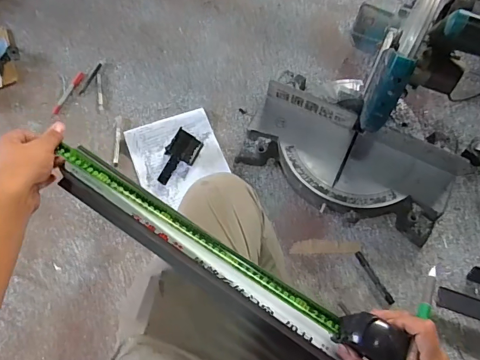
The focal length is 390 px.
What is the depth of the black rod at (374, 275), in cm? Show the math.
Edges: (356, 251), (392, 304)
True size ≈ 14.0 cm
Apparent size = √((392 - 356)² + (304 - 251)²) = 64 px
Distance from the camera = focal length · true size / apparent size = 390 · 14.0 / 64 = 85.3 cm
